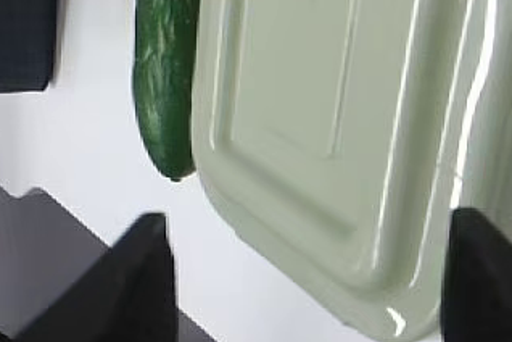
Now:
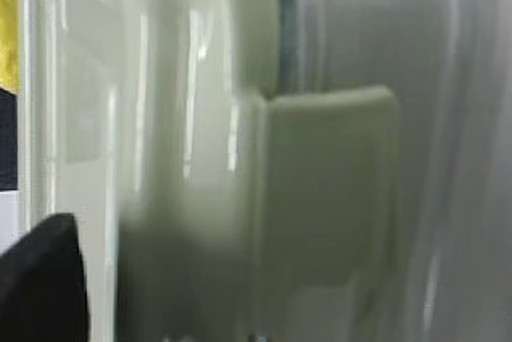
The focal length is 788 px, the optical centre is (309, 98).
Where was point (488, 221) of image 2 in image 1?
out of view
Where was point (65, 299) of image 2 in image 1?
on the gripper
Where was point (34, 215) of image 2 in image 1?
[221, 8]
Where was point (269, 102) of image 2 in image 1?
out of view
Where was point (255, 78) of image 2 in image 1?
out of view
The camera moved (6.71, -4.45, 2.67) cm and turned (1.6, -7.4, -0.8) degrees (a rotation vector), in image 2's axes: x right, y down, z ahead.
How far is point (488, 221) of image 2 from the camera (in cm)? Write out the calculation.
Match in image 1: out of view, so can't triangulate
Depth by eye ≈ 14.1 cm
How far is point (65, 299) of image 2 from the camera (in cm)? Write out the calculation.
Match in image 1: it moves with the camera, so can't triangulate
Depth by eye ≈ 10.9 cm
